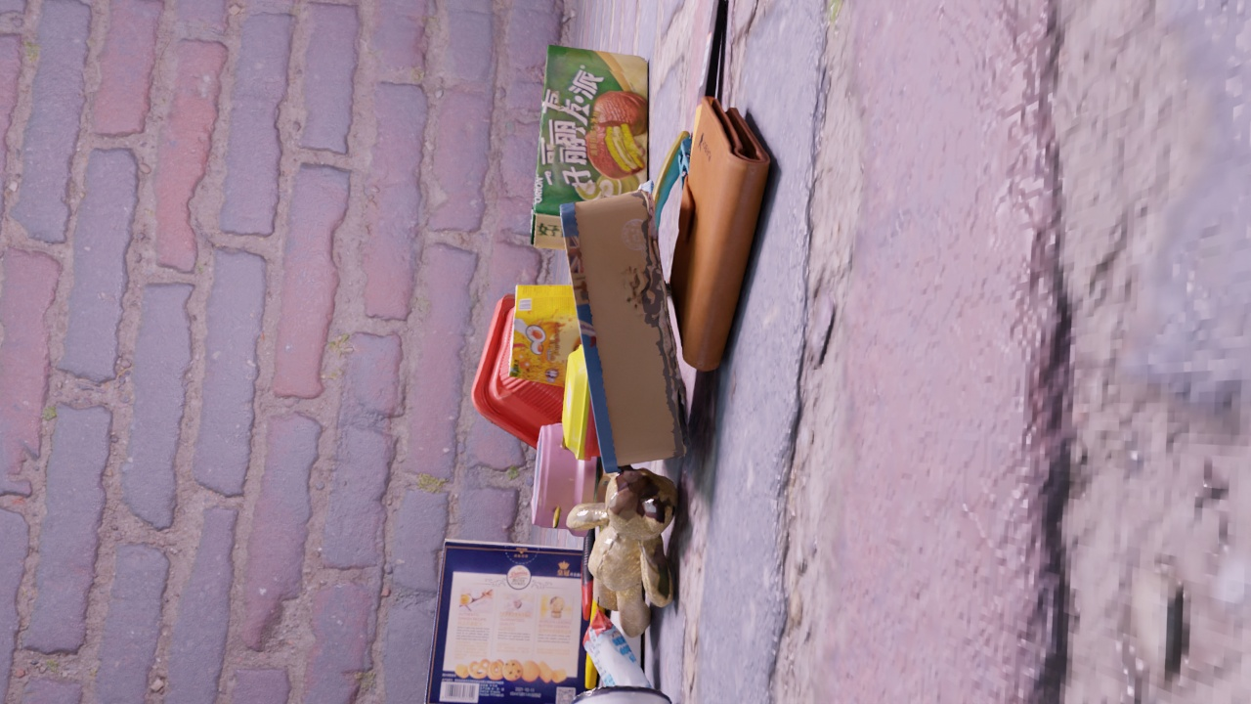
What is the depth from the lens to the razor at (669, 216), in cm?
71.6
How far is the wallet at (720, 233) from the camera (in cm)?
53.2
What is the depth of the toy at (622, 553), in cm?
64.5
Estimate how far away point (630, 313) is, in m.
0.541
